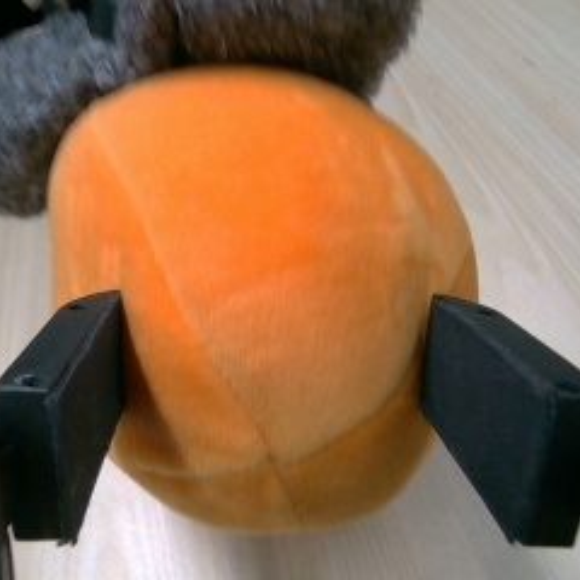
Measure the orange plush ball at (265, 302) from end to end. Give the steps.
True size: about 10.4 cm
Edge pixels: (253, 68), (277, 529)
Size in pixels = sqrt((277 - 253)^2 + (529 - 68)^2) = 462 px
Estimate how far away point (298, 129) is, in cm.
9.7
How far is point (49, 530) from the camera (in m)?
0.069
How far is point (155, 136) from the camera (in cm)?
10.8
